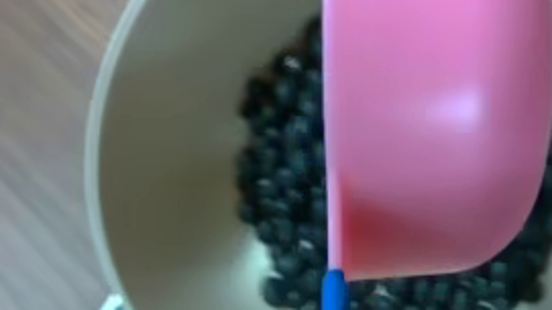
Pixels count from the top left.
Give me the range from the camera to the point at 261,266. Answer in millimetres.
From the lens, the point at 261,266 is about 244 millimetres away.
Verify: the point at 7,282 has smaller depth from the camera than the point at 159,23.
No
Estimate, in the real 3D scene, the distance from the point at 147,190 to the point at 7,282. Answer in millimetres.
distance from the point at 147,190 to the point at 7,282 is roughly 167 millimetres
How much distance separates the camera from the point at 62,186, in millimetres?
The camera is separated from the point at 62,186 by 348 millimetres.
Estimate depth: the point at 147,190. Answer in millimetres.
From where the picture was taken, the point at 147,190 is about 226 millimetres away.
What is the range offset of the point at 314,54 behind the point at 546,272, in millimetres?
The difference in camera distance, the point at 314,54 minus the point at 546,272, is 37 millimetres.
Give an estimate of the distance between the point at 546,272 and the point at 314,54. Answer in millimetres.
As the crow flies, the point at 546,272 to the point at 314,54 is 110 millimetres.
